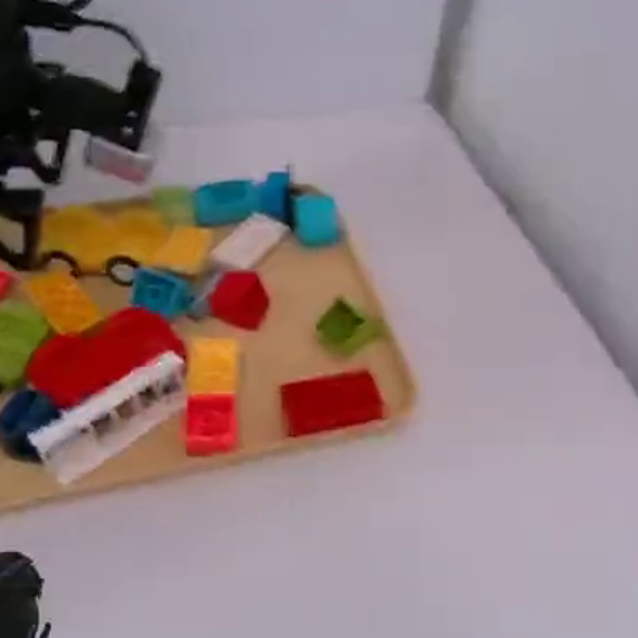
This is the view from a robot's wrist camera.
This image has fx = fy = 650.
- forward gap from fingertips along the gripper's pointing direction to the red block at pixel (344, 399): 11.7 in.
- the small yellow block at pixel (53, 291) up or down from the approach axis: Down.
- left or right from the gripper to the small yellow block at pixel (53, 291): Left.
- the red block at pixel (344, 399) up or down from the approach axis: Down.
